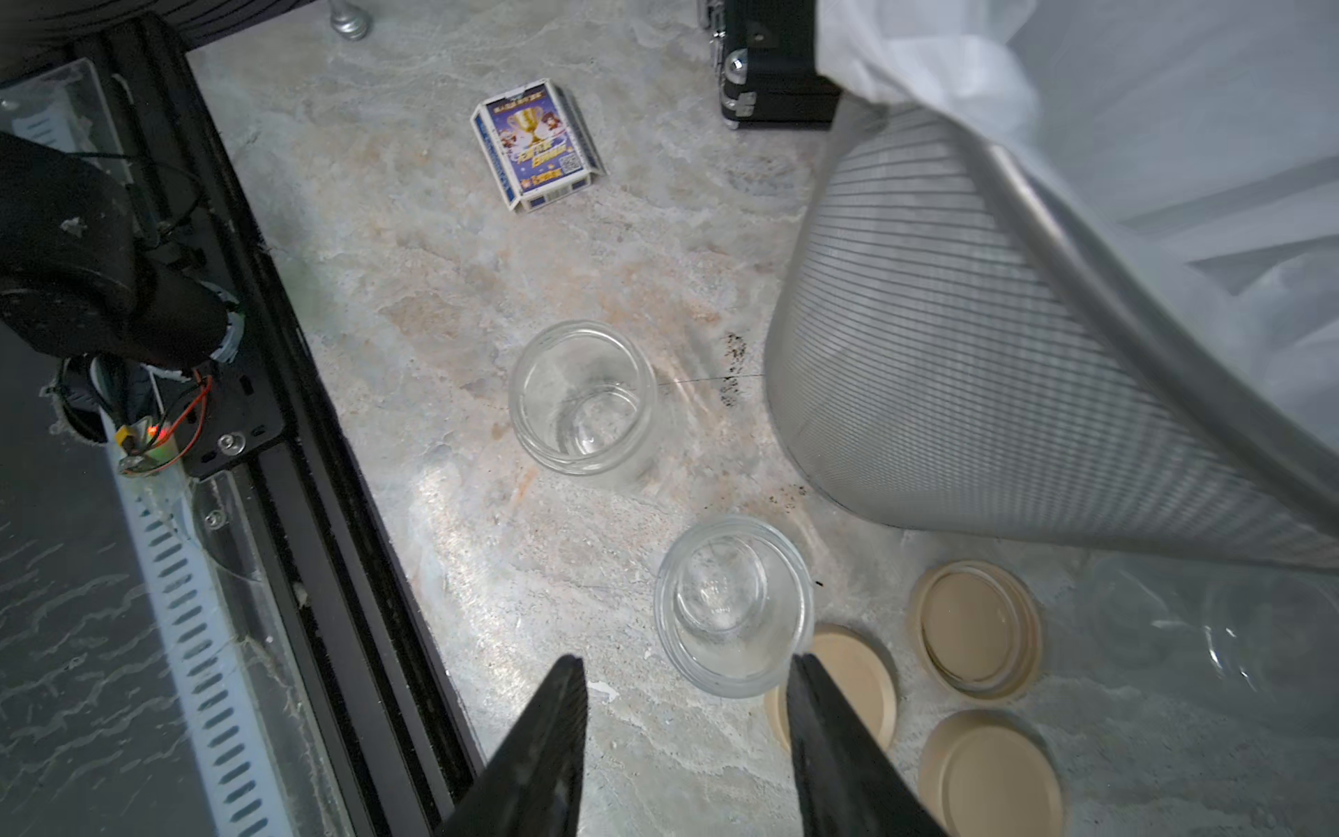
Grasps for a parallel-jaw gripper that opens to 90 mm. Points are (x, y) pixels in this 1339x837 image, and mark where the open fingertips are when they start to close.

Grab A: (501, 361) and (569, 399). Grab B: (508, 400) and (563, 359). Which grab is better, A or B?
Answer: A

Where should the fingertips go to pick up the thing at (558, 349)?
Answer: [[511, 446], [558, 423]]

